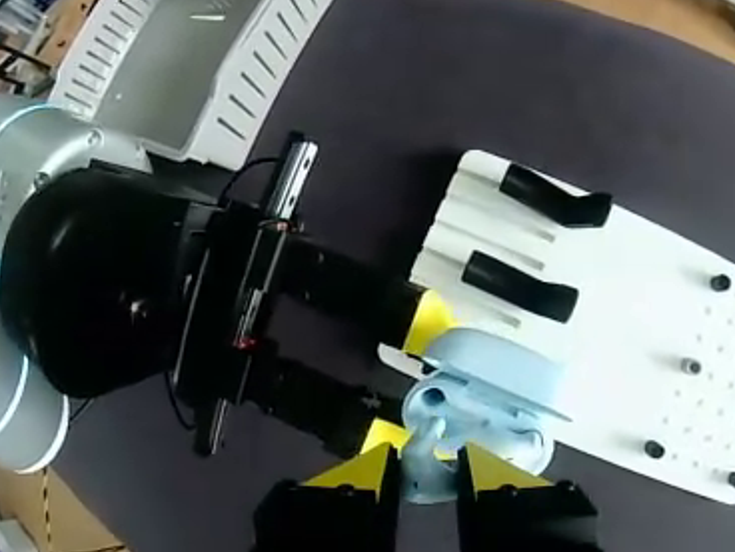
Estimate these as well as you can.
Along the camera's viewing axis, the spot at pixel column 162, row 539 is 34.5 cm out.
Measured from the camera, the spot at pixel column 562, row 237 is 25.2 cm away.
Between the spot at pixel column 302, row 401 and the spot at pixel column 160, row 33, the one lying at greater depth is the spot at pixel column 160, row 33.
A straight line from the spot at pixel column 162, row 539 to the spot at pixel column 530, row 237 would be 45.4 cm long.
